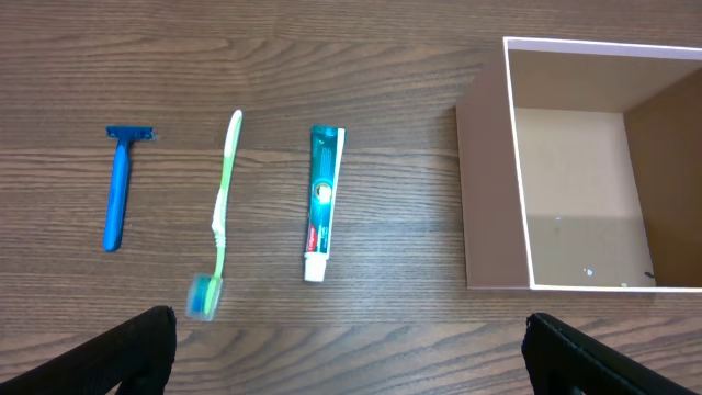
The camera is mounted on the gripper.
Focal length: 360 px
**What's the left-right separation from the fingertips to the green toothbrush? In mm, please. Roughly is fine.**
119 to the left

**From the fingertips, how far forward (along the gripper axis) is the toothpaste tube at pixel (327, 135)? In mm, please. Roughly is fine. Number only.**
259

**The blue razor right of the gripper?**
no

**Along the approach direction, how far must the gripper still advance to reach the green toothbrush? In mm, please. Roughly is fine. Number only.**
157

**How far forward until the jaws are level with the blue razor? In mm, please. Roughly is fine. Number only.**
242

**What's the lateral misalignment of the toothpaste tube relative to the jaws? In mm, please. Roughly is fine.**
23 to the left

